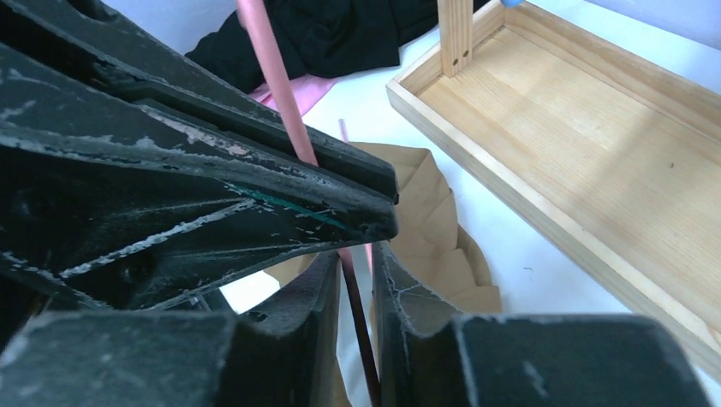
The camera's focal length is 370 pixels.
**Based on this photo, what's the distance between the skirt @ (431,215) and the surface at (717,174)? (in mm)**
Straight line: 320 millimetres.

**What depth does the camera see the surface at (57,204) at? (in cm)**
I'd say 8 centimetres.

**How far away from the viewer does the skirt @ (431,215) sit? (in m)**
About 0.46 metres.

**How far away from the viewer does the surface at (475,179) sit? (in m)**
That's 0.49 metres.

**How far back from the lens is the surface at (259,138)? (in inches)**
Close to 3 inches.

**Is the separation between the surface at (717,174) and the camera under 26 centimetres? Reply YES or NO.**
NO

